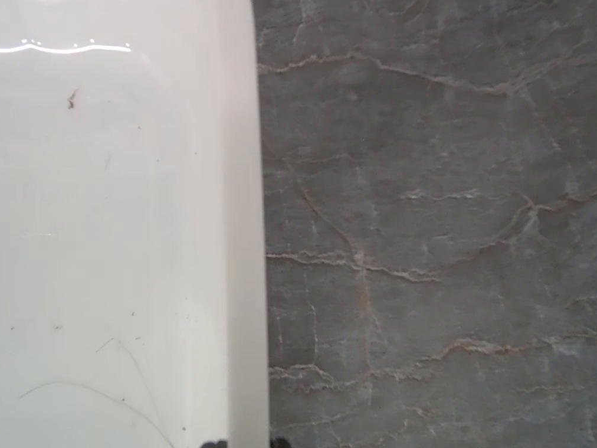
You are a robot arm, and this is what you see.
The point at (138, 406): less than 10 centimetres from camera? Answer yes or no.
No
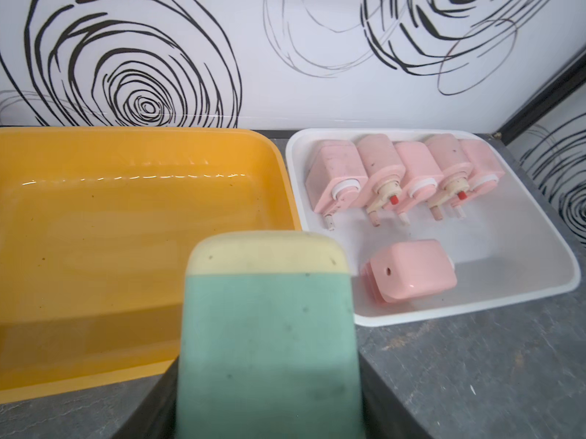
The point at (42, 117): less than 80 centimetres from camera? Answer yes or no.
Yes
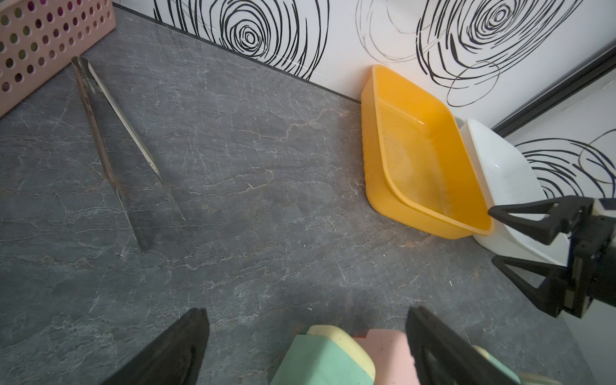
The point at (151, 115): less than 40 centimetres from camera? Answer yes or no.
Yes
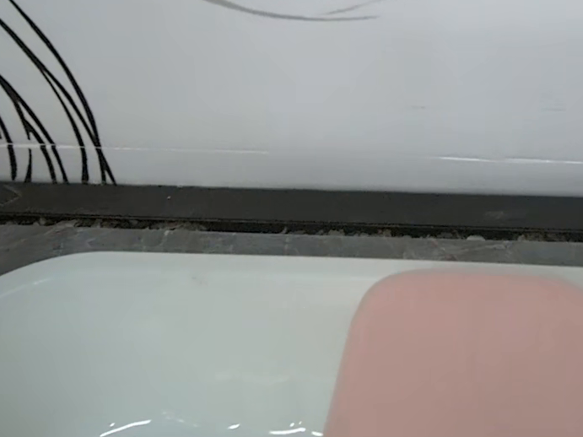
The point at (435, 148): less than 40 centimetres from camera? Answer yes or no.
Yes
